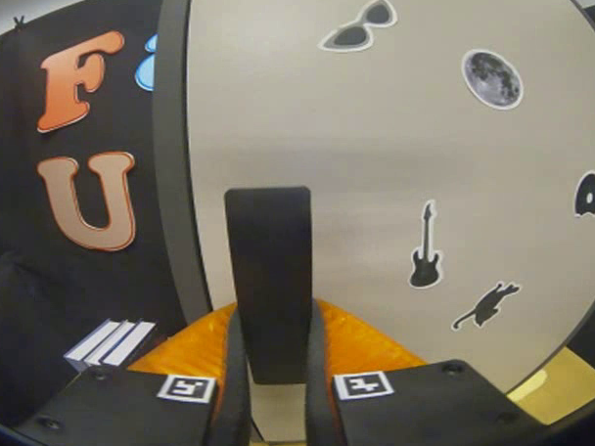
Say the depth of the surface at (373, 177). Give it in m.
0.159 m
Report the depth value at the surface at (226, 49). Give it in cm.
13.9 cm
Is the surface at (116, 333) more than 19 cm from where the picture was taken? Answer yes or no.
yes
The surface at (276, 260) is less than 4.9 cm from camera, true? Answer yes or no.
no
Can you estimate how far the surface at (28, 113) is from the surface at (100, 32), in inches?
12.9 in
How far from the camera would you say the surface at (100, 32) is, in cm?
56.5 cm
